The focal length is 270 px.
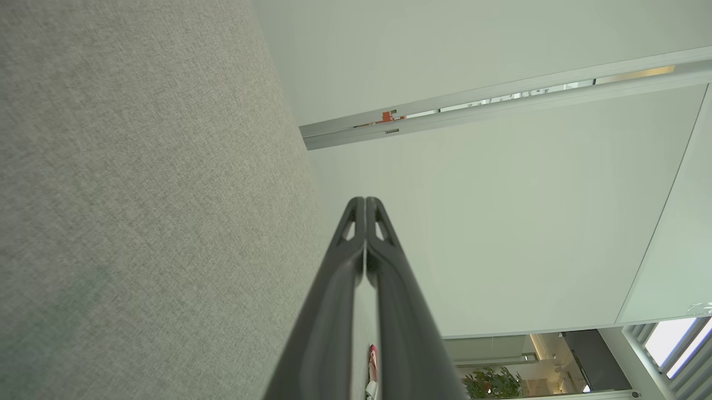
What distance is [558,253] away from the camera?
0.881 meters

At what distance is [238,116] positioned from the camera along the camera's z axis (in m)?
0.253

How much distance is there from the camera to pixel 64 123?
12.1cm

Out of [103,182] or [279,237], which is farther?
[279,237]

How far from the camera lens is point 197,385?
17.0 centimetres

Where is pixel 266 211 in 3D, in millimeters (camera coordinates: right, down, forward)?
(-91, 21, 273)

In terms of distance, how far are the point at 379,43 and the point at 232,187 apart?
531mm

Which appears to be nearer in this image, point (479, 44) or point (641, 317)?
point (479, 44)

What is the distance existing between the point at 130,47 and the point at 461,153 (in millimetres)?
710

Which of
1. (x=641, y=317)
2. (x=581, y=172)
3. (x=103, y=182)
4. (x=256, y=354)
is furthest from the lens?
(x=641, y=317)

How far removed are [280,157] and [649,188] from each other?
39.30 inches

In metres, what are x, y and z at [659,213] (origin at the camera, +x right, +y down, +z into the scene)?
(0.907, 0.069, 0.768)

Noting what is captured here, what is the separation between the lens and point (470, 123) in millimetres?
689

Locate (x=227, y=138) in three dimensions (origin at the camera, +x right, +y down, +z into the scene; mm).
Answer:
(-111, -46, 232)

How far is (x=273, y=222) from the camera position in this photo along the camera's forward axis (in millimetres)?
282

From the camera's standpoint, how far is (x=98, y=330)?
123 millimetres

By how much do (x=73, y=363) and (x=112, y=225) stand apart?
64 mm

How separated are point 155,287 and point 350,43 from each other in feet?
2.022

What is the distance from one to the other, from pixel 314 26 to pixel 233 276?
587 millimetres

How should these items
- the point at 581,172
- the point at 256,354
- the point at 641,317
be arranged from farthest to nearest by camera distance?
the point at 641,317
the point at 581,172
the point at 256,354

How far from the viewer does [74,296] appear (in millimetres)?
116

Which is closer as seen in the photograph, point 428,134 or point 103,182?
point 103,182

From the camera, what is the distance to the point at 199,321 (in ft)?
0.584
